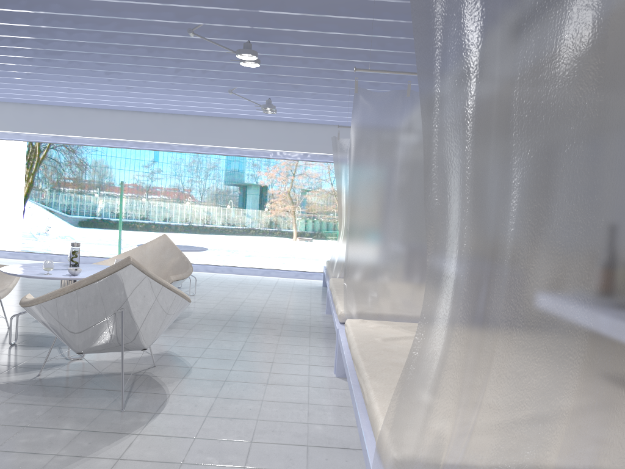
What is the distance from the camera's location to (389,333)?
9.80 ft

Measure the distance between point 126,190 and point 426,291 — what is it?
31.9 ft

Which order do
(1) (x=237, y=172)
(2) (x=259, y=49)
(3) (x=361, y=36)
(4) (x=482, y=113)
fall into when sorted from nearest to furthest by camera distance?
(4) (x=482, y=113)
(3) (x=361, y=36)
(2) (x=259, y=49)
(1) (x=237, y=172)

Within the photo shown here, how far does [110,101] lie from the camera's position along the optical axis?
805 cm

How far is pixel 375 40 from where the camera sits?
15.0 feet

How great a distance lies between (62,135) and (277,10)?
5863 mm

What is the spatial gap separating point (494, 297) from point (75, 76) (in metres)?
6.65

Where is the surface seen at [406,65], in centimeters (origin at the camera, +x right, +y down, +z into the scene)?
(92, -165, 527)

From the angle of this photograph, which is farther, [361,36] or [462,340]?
[361,36]

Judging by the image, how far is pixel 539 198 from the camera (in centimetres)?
128

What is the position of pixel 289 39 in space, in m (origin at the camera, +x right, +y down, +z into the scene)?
(-0.20, -1.65, 4.57)

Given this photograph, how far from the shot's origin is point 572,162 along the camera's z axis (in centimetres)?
127

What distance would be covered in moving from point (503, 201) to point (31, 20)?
4.65m

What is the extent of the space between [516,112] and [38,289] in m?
5.94

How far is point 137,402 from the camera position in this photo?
9.15 ft

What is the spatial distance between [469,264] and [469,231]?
0.25 ft

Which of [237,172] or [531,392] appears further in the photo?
[237,172]

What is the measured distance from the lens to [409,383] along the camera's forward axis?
4.41ft

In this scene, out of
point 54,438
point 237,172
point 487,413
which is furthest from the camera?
point 237,172

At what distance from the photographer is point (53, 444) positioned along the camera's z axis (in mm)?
2245

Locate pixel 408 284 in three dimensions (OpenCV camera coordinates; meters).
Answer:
(0.62, 0.32, 3.49)

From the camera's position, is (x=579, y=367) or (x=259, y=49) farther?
(x=259, y=49)

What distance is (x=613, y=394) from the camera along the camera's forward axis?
1.31 m
